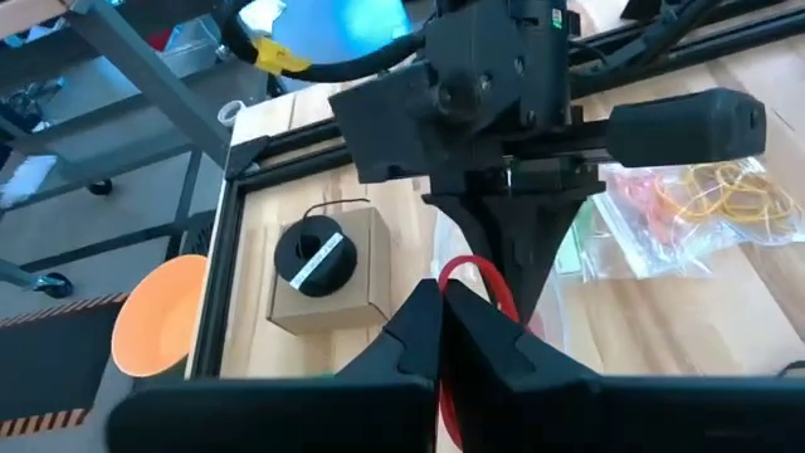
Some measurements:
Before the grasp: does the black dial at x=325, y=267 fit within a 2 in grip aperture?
no
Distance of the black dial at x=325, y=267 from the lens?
approximately 34.5 cm
